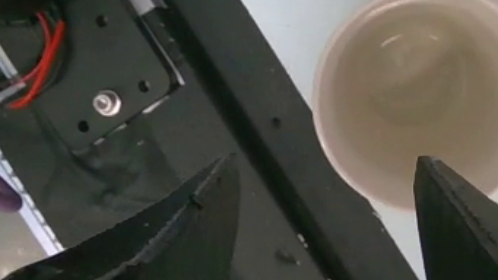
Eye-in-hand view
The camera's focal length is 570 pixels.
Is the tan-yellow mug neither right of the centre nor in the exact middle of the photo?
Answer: No.
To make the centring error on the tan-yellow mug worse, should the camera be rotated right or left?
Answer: Left.
